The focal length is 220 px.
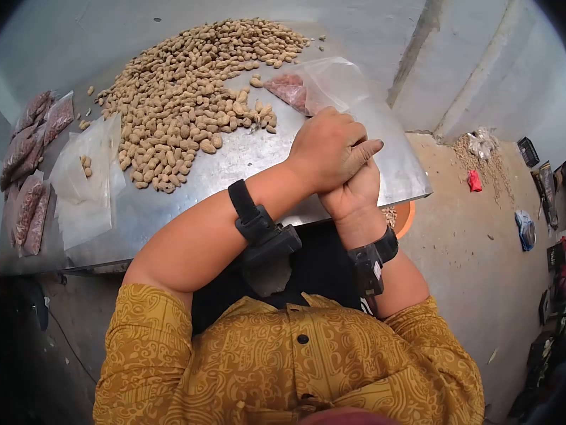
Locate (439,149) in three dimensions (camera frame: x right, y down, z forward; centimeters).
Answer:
(145.8, -57.9, 155.7)

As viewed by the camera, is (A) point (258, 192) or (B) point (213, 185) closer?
(A) point (258, 192)

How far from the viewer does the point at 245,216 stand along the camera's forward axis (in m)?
0.222

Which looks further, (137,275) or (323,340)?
(323,340)

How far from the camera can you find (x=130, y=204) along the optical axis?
0.337 m

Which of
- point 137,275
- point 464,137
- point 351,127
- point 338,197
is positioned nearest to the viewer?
point 137,275

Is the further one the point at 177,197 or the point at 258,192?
the point at 177,197

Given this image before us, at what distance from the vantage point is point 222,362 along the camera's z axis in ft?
0.529

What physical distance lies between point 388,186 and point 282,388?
1.196 ft

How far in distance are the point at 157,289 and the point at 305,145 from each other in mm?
222

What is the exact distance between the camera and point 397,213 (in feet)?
3.711

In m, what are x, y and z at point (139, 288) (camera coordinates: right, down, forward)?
(-0.142, 0.076, 0.172)

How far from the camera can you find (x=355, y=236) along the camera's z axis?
25.4 cm

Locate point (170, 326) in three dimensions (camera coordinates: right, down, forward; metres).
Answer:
(-0.106, 0.108, 0.164)

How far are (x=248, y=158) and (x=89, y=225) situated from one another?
0.350 m

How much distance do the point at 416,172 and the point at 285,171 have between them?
0.323 meters

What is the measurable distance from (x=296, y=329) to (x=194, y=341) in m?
0.125

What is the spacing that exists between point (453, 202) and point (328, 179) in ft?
5.816

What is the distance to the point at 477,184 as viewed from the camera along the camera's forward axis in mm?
1455

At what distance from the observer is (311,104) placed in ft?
1.216

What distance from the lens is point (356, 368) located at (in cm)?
15.8

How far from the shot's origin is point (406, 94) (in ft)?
3.611

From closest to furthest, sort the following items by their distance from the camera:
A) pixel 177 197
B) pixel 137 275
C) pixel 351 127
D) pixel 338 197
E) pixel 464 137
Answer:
pixel 137 275 → pixel 351 127 → pixel 338 197 → pixel 177 197 → pixel 464 137
